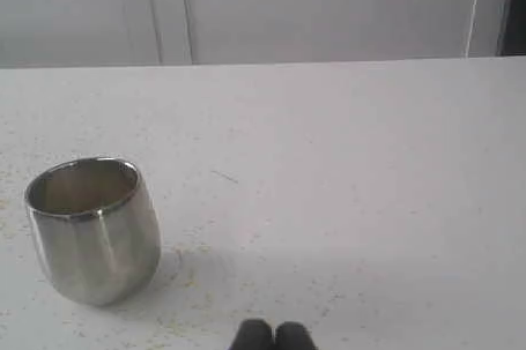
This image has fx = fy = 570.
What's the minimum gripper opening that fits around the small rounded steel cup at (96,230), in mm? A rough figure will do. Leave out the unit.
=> 73
